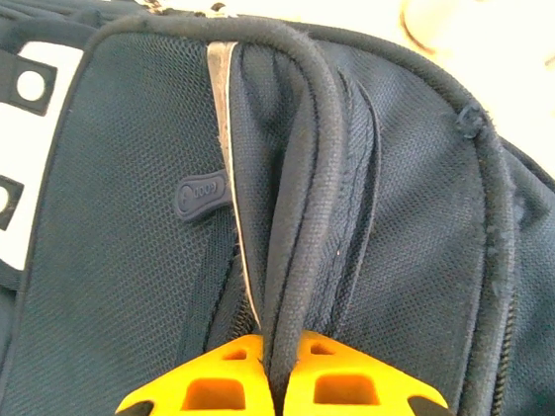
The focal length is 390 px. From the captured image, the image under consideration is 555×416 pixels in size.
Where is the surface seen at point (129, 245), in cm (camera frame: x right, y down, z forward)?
(-4.6, 1.2, 11.9)

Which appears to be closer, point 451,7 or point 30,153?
point 30,153

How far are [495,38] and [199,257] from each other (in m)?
0.576

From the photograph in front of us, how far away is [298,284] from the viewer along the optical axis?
0.237 feet

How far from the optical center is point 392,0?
1.558 ft

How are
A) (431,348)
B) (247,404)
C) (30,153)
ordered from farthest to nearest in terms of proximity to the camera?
(30,153) → (431,348) → (247,404)

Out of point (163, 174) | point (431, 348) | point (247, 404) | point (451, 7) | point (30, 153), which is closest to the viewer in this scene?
point (247, 404)

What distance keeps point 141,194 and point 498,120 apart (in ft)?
1.585

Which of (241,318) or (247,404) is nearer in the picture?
(247,404)

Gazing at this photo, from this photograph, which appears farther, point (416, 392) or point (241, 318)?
point (241, 318)

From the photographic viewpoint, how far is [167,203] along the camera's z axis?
11.4 cm

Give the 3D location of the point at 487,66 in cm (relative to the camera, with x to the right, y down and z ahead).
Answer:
(27.1, -18.3, 49.8)

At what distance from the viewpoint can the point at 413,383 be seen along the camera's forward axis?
66mm

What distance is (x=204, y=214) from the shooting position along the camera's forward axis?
0.109 metres

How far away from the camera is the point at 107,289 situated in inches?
4.81

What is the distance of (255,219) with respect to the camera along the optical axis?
9.1 centimetres

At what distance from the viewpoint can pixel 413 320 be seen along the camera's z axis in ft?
0.305

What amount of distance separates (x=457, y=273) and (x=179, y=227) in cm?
7.5

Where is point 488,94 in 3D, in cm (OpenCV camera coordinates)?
(26.3, -14.2, 48.1)

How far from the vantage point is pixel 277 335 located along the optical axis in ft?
0.239

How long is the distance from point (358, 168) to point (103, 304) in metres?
0.090

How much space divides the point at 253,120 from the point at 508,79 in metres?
0.533
